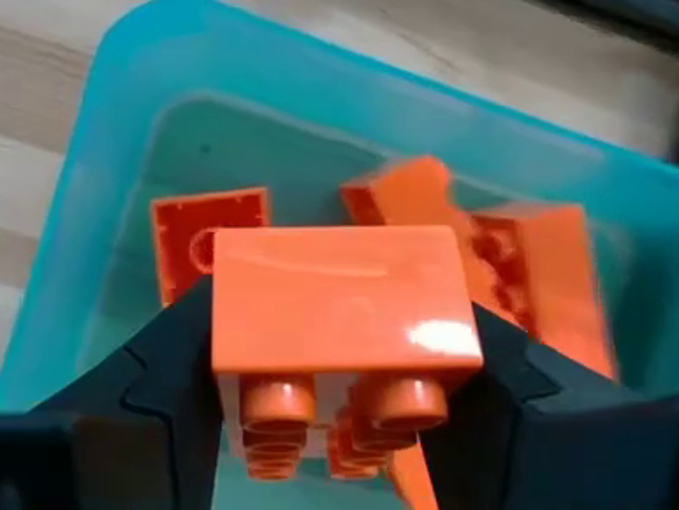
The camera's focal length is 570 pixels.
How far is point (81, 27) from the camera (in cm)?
18.1
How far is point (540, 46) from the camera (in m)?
0.195
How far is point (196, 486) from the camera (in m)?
0.075
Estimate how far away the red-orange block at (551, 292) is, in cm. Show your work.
Actual size ~ 2.9 cm
Endpoints: (501, 303), (594, 284)
Size in pixels = sqrt((594 - 501)**2 + (303 - 284)**2) = 95 px
Distance = focal length * actual size / size in pixels = 570 * 2.9 / 95 = 17.4 cm
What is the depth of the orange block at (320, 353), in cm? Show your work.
Actual size ~ 3.2 cm
Endpoints: (211, 353), (481, 353)
Size in pixels = 481 - 211 = 270 px
Distance = focal length * actual size / size in pixels = 570 * 3.2 / 270 = 6.8 cm
